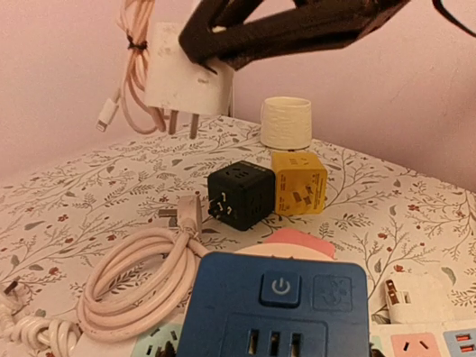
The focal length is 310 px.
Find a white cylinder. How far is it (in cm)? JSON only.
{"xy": [286, 122], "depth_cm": 53.2}
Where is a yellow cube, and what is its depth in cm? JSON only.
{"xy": [297, 180], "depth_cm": 34.6}
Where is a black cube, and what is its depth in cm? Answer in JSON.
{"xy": [241, 193], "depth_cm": 31.3}
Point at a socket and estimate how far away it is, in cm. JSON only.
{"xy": [270, 346], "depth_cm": 8.4}
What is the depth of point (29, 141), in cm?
46.4
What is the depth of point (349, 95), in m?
0.602
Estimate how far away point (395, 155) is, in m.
0.585
